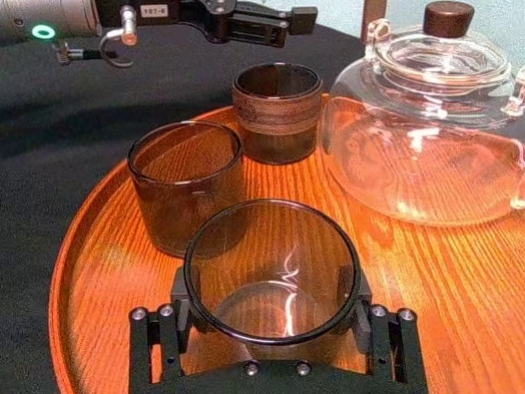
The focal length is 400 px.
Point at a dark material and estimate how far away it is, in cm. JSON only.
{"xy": [448, 19], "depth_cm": 22.4}
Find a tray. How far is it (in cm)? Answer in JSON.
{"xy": [488, 288], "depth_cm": 21.2}
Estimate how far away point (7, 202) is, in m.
0.304
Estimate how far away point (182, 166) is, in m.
0.273
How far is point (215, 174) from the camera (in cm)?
21.8
